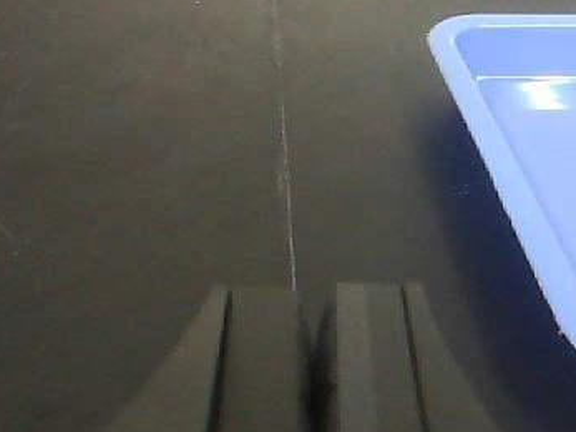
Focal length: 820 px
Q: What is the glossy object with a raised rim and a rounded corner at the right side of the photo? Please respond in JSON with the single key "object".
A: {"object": "tray"}
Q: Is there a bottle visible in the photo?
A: No, there is no bottle visible in the photo.
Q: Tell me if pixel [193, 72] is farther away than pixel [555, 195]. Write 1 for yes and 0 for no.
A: 1
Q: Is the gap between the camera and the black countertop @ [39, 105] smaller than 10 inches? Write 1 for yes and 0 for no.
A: 0
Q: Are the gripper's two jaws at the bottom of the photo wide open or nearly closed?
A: Nearly closed.
